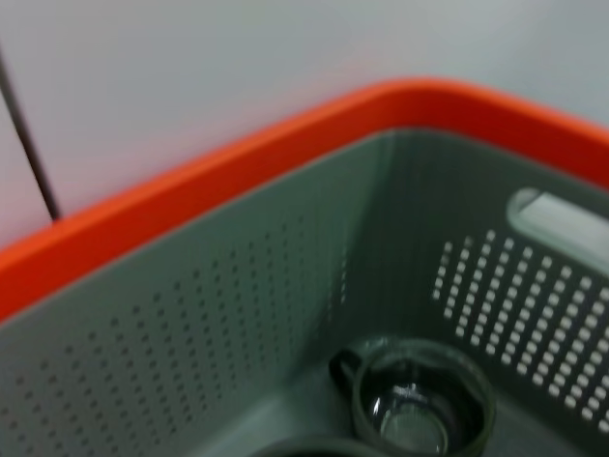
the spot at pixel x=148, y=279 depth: 240 millimeters
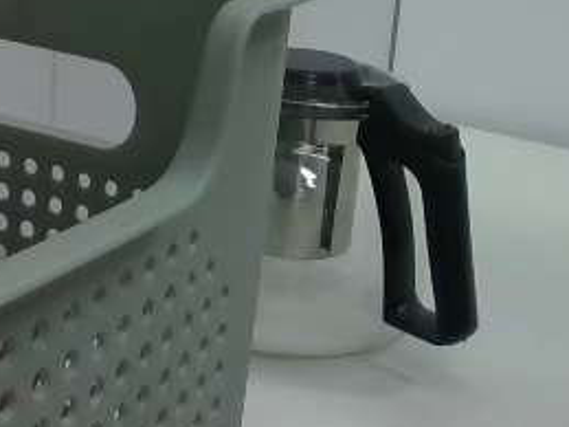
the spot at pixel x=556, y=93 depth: 924 millimeters
